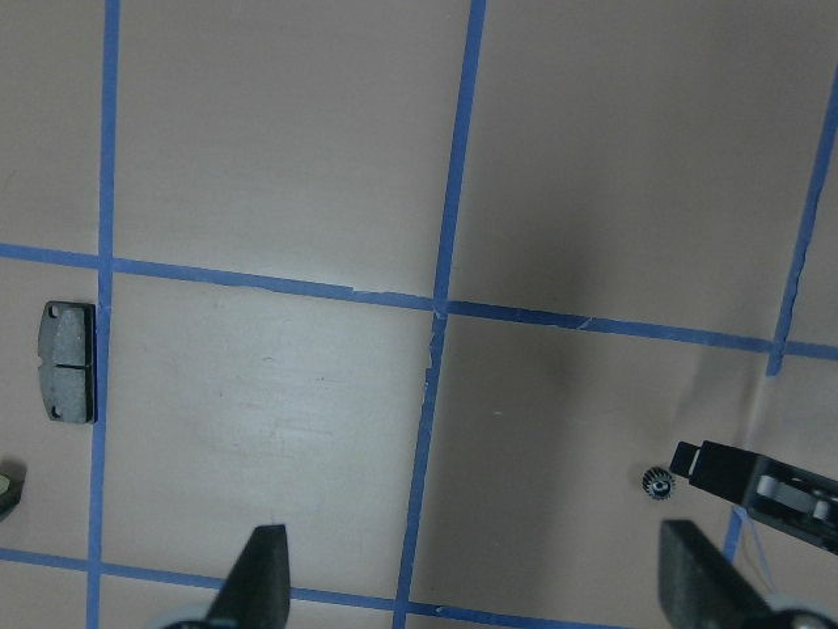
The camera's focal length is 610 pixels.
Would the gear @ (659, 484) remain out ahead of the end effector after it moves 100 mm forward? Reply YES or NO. YES.
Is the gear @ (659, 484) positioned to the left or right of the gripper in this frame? Right.
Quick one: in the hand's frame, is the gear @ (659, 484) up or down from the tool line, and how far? 97 mm down.
